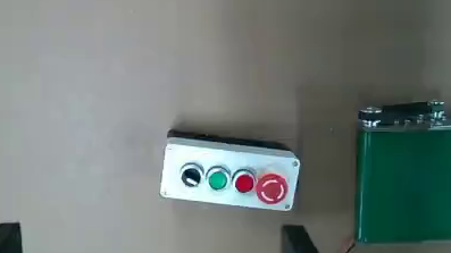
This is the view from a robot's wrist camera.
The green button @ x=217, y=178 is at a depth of 0.547m.
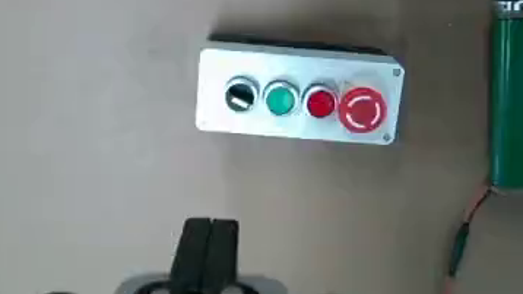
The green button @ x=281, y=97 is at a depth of 0.466m.
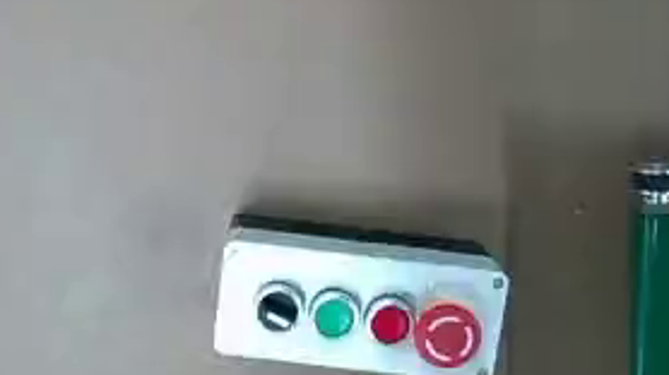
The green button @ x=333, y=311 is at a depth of 0.548m.
